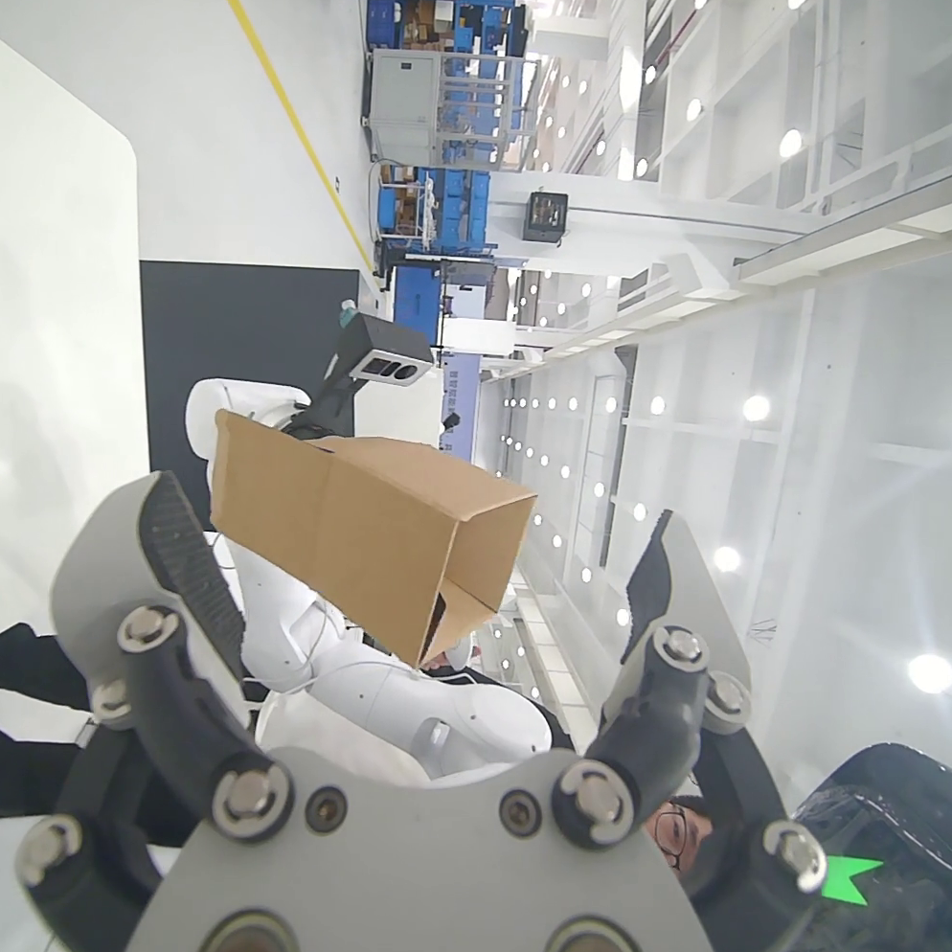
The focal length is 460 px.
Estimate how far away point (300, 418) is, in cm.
36.0
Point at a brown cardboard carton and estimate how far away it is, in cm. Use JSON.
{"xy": [406, 536], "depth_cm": 20.7}
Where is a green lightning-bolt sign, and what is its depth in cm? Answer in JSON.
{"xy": [841, 870], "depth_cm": 27.6}
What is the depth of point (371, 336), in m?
0.293
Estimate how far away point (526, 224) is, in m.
5.939
